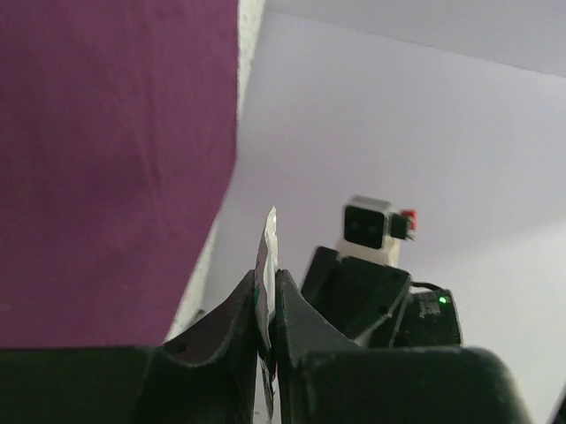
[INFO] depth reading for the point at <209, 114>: 51.9 cm
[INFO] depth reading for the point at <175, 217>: 49.0 cm
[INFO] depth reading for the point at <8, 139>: 18.8 cm
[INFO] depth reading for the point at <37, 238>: 23.0 cm
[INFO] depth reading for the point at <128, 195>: 33.9 cm
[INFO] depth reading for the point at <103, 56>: 24.7 cm
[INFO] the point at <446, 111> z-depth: 75.3 cm
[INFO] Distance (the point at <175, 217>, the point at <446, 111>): 61.6 cm
